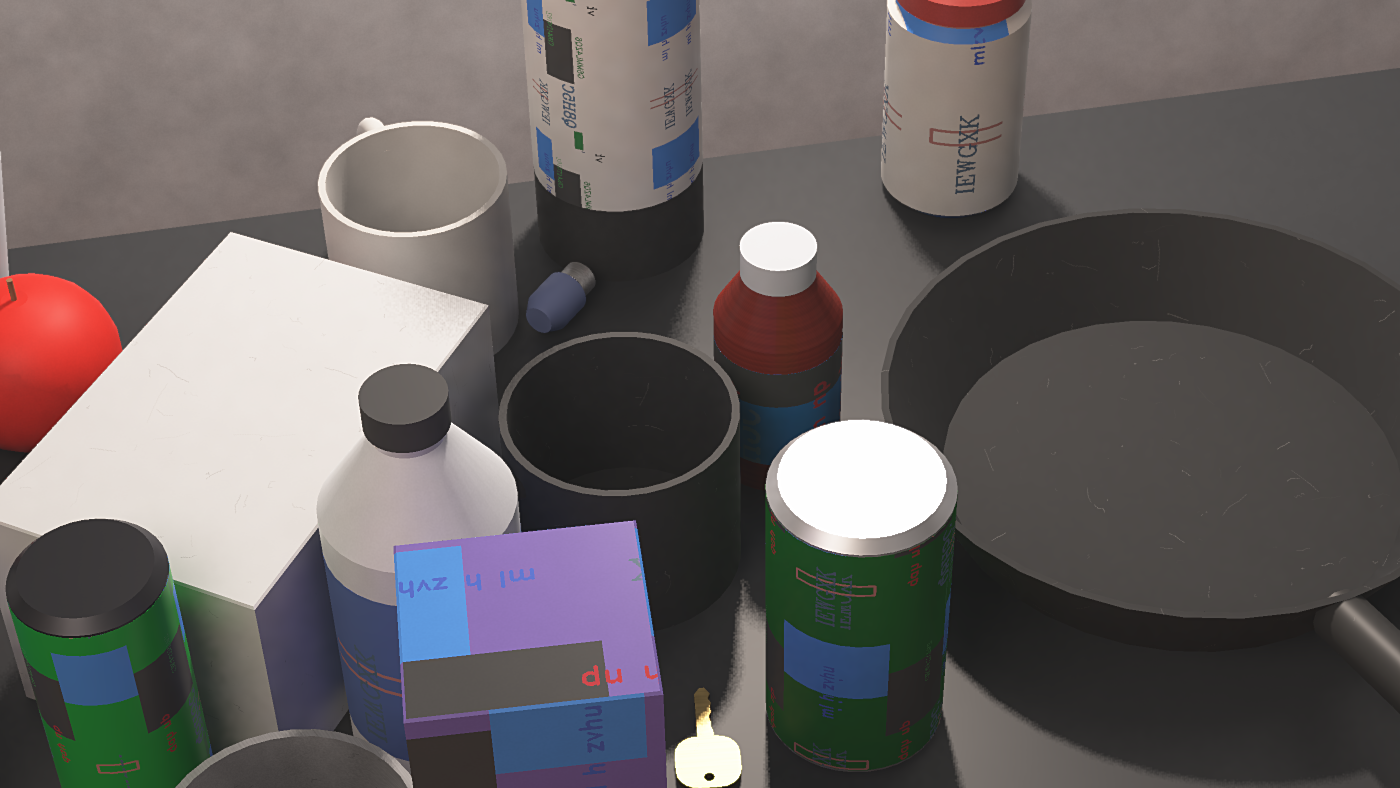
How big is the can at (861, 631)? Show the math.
Physical size ≈ 13.2 cm
Edge pixels: (861, 420), (861, 771)
Apparent size = 771 - 420 = 351 px
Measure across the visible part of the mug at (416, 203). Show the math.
Physical size ≈ 9.0 cm
Edge pixels: (331, 155), (514, 260)
Apparent size = √((514 - 331)² + (260 - 155)²) = 211 px
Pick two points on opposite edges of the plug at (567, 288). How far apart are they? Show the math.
Physical size ≈ 3.8 cm
Edge pixels: (532, 326), (588, 267)
Apparent size = √((588 - 532)² + (326 - 267)²) = 81 px
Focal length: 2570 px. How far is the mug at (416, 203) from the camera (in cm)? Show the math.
Depth = focal length · physical size / apparent size = 2570 · 9.0 / 211 = 109.6 cm
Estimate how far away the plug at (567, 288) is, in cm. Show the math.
Depth = focal length · physical size / apparent size = 2570 · 3.8 / 81 = 120.6 cm
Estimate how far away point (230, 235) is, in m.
1.02
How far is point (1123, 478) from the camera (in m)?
1.05
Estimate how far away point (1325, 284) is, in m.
1.09
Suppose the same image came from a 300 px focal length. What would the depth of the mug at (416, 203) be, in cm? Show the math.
Depth = focal length · physical size / apparent size = 300 · 9.0 / 211 = 12.8 cm
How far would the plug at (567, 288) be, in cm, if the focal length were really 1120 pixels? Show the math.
Depth = focal length · physical size / apparent size = 1120 · 3.8 / 81 = 52.5 cm
